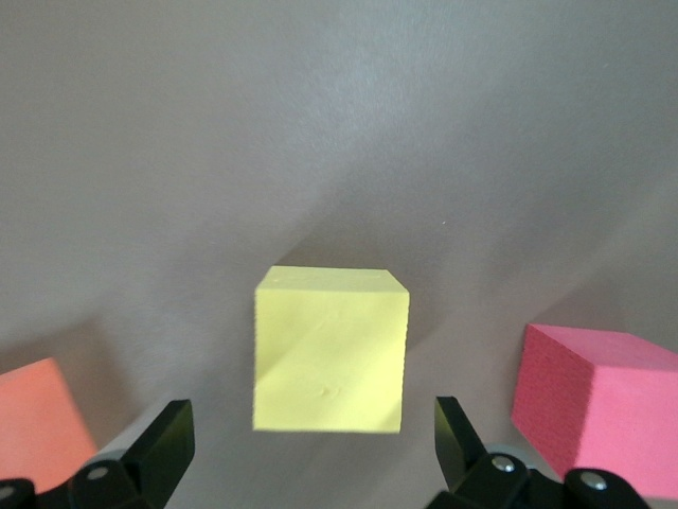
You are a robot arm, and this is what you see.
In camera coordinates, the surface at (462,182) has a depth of 22 centimeters.
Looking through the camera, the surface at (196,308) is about 22 centimeters away.
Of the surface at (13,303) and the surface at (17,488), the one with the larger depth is the surface at (13,303).
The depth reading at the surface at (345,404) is 17 centimeters.
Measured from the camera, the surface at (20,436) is 19 centimeters away.
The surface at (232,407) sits 23 centimeters from the camera.
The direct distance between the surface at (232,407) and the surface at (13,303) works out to 13 centimeters.
